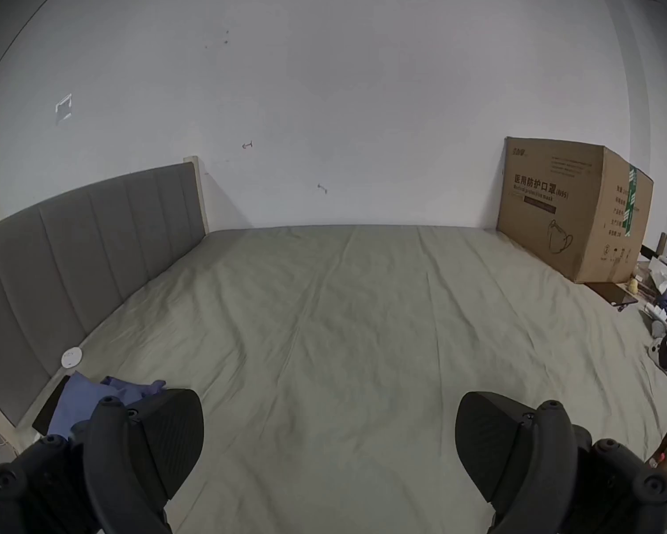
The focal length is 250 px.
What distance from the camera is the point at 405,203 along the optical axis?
3.737 feet

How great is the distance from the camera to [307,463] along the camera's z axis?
9.42 inches

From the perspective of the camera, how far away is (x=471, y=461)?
65mm

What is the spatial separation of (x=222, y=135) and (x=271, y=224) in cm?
49.5

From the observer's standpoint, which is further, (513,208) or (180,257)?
(513,208)

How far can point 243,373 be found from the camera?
0.37 metres

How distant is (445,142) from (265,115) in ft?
2.71

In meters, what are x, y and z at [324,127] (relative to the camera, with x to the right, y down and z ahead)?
(-0.040, -0.610, 0.993)

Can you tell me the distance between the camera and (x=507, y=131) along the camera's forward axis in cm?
95.5

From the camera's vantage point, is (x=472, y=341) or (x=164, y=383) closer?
(x=164, y=383)

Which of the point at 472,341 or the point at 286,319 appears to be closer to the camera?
the point at 472,341

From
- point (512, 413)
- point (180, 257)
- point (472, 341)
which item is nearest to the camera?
point (512, 413)

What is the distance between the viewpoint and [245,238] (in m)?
1.02

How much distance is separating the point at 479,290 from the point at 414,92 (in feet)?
2.95

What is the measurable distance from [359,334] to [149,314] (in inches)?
20.15

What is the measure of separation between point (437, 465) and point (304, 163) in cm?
112.4

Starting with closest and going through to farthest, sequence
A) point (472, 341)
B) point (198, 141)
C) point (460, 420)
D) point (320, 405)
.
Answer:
point (460, 420) < point (320, 405) < point (472, 341) < point (198, 141)

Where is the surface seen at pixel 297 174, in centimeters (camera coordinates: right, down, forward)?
(-16.4, -41.8, 108.4)

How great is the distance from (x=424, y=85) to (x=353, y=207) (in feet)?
2.22

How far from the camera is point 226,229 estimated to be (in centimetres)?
115.7

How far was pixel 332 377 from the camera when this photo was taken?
36.9 cm

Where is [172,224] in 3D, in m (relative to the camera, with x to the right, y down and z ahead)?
(-0.620, -0.168, 0.834)

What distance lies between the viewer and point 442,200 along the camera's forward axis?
44.48 inches
